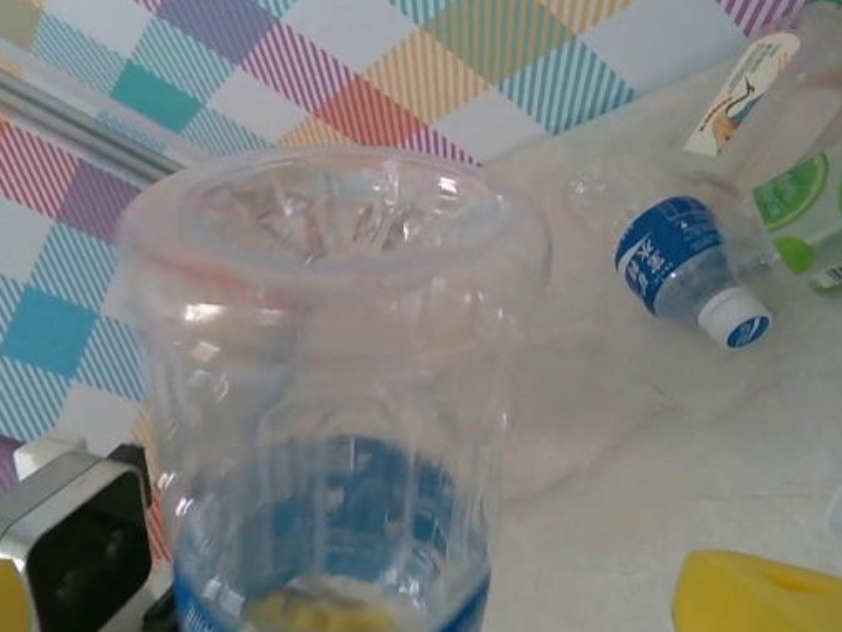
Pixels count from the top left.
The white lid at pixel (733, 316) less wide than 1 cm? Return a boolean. false
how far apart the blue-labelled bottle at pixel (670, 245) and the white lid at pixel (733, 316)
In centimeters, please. approx. 5.3 cm
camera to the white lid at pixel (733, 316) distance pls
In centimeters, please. approx. 35.2 cm
